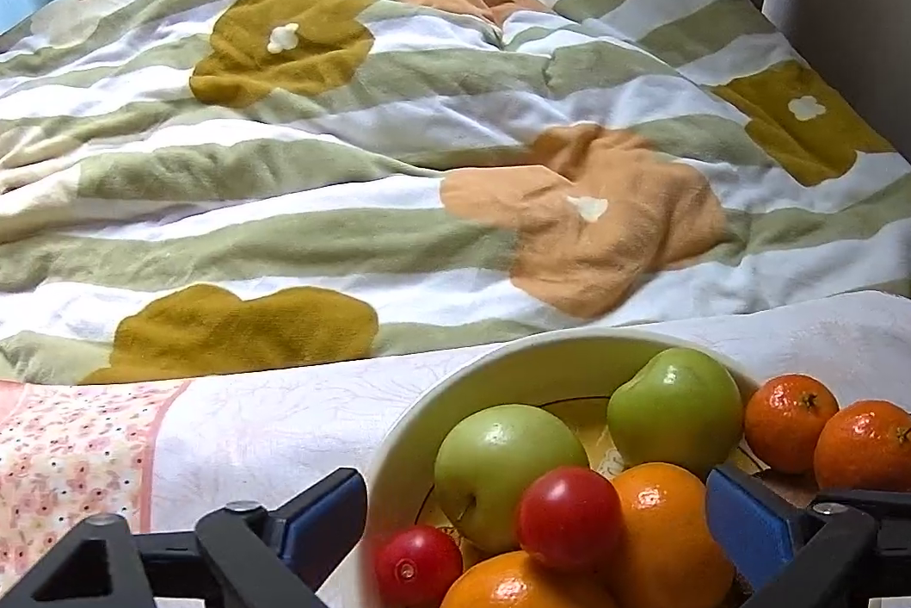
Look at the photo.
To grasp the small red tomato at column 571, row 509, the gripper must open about 1.3 inches.
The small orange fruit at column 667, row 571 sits 7.6 inches from the camera.
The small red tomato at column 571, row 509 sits 7.2 inches from the camera.
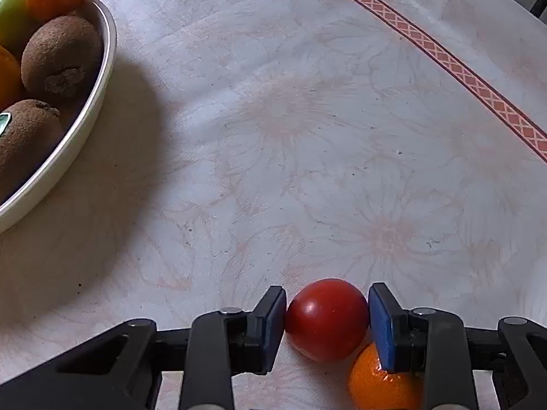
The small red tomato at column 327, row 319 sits 5.6 inches from the camera.
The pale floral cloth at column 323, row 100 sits 9.0 inches from the camera.
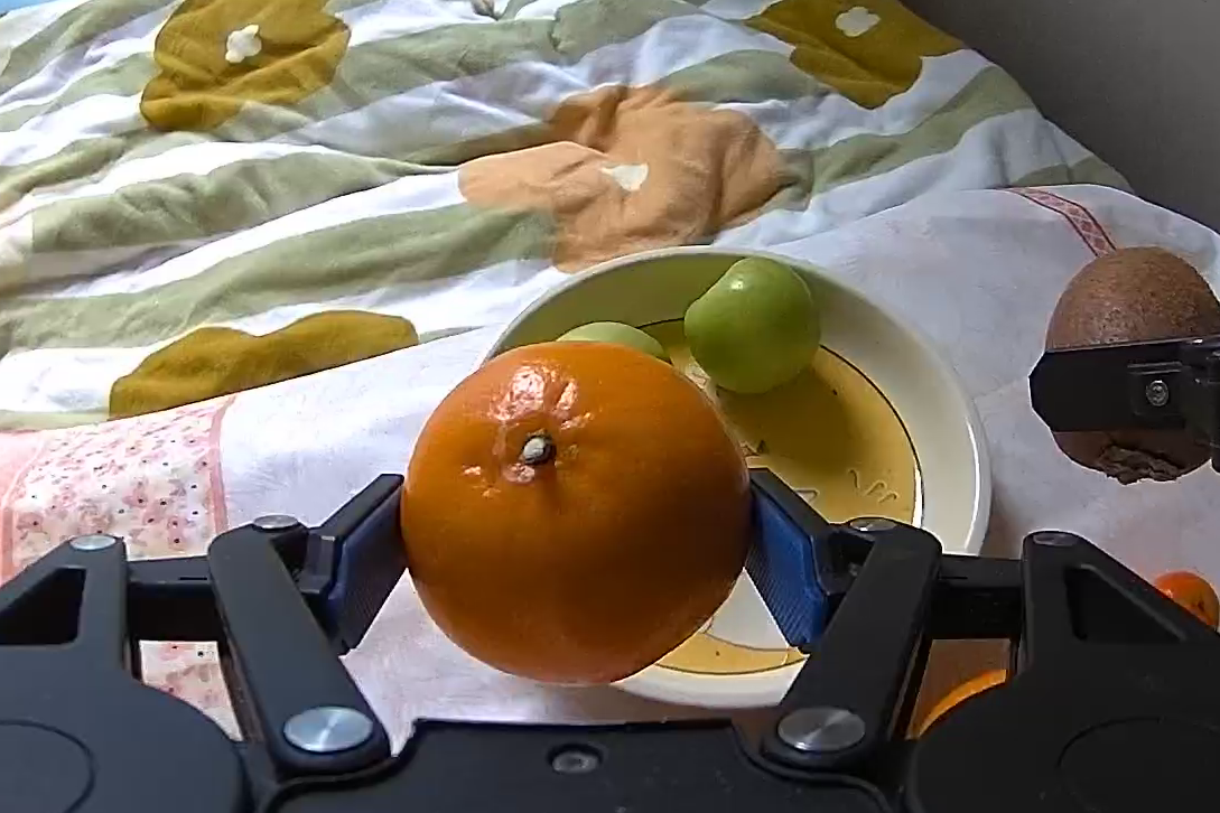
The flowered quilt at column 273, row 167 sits 29.4 inches from the camera.
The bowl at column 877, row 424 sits 12.8 inches from the camera.
